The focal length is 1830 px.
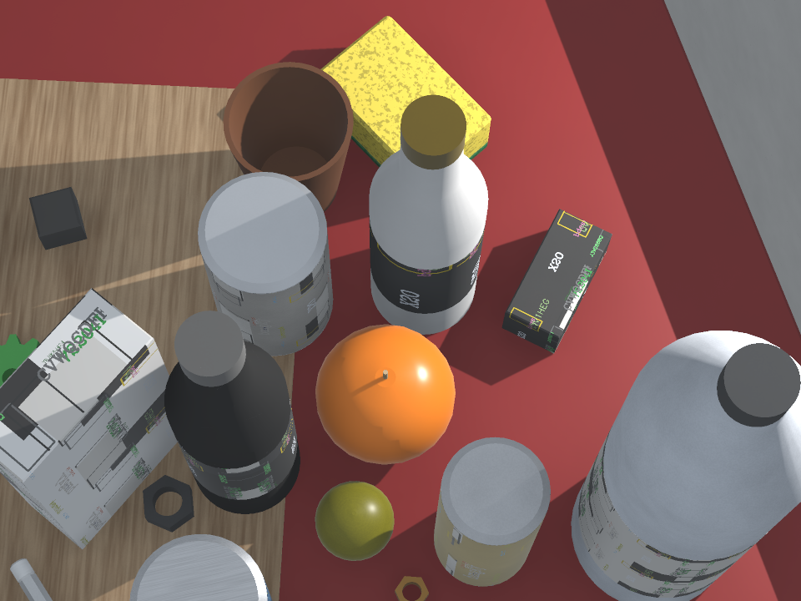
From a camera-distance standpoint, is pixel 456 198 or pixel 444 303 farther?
pixel 444 303

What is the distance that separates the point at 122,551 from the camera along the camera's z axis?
1000 millimetres

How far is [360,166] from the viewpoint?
42.19 inches

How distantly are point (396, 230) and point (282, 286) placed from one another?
6.7 centimetres

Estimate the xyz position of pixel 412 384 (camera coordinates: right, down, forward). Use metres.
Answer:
(0.006, 0.044, 0.961)

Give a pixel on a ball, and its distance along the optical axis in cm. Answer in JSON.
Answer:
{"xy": [355, 521], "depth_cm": 96.4}

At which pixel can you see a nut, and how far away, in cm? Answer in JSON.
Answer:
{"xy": [157, 492], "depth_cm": 99.9}

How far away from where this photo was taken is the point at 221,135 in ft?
3.529

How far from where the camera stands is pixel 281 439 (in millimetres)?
902

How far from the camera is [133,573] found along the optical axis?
99.7 cm

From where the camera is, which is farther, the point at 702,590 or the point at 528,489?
the point at 702,590

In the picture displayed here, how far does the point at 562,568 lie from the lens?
100.1cm

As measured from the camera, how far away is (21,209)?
106.1 cm

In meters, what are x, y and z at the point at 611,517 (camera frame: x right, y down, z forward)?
(0.100, 0.103, 0.870)

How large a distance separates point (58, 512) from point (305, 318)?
169mm

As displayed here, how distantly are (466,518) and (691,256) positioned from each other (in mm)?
263

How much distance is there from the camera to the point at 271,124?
3.412 ft

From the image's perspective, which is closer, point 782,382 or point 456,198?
point 782,382

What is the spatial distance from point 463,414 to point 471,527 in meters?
0.161
